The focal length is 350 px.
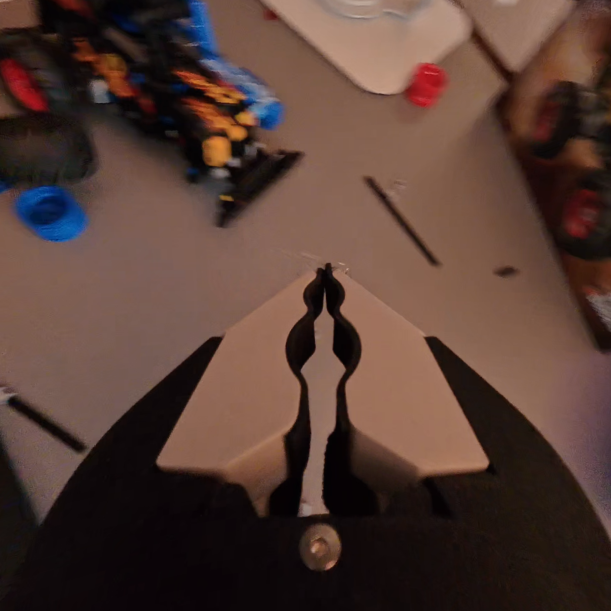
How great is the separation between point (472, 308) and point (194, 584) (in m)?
0.276

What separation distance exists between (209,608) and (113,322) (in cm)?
22.2

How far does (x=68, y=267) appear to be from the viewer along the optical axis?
23.9 centimetres

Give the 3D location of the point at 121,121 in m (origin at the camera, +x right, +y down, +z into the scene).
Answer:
(-0.138, -0.140, 0.274)

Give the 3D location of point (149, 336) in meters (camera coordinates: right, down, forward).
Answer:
(-0.101, 0.020, 0.235)

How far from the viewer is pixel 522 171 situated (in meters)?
0.314

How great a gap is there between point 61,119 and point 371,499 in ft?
0.946

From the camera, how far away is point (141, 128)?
24.0cm

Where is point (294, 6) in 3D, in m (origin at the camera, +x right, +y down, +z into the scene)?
(-0.009, -0.282, 0.330)

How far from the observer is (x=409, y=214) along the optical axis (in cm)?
29.1

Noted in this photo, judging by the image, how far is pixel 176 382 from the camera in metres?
0.082

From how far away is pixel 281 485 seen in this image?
221 millimetres

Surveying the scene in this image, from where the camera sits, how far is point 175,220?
0.260 meters

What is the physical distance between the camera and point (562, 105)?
26.7 cm

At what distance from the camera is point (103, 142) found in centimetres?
26.7

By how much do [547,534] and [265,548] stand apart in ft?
0.142
